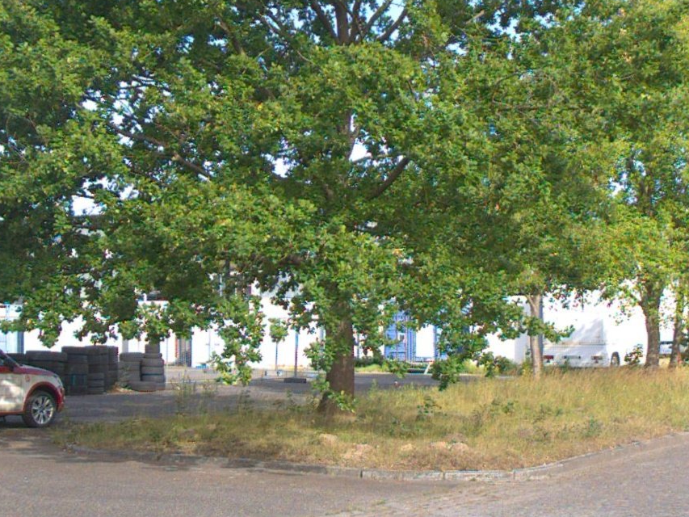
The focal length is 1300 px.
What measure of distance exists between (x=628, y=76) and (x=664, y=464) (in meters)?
4.81

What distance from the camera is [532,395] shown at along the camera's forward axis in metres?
24.0

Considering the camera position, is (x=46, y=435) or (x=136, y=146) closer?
(x=136, y=146)

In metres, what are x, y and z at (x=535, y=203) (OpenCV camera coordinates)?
(2.35, -0.63, 16.03)

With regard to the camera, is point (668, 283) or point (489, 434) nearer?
point (489, 434)

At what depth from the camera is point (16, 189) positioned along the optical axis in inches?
570

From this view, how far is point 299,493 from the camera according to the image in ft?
43.0

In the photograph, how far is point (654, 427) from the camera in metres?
20.7

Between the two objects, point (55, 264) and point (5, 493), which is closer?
point (5, 493)

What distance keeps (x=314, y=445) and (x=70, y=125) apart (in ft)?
15.5

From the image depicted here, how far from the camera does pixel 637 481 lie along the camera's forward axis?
47.7ft

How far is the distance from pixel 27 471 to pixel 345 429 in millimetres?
4482

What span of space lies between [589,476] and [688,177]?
16.3 meters

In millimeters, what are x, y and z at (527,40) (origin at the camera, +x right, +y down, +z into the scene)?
(2349, -2649, 16917)

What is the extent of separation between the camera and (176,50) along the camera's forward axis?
17.4m

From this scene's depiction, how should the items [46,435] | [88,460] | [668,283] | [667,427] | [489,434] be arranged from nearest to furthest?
1. [88,460]
2. [489,434]
3. [46,435]
4. [667,427]
5. [668,283]

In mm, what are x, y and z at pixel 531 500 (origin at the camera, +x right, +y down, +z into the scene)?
(1896, 2323, 13069)

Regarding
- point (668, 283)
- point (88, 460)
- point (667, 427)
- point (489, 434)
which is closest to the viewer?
point (88, 460)

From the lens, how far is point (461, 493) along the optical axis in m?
13.8

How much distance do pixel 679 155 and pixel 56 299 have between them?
54.4 feet

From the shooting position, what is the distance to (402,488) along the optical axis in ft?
45.6

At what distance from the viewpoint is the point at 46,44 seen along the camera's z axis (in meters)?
15.5

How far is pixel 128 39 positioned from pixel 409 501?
6.24m
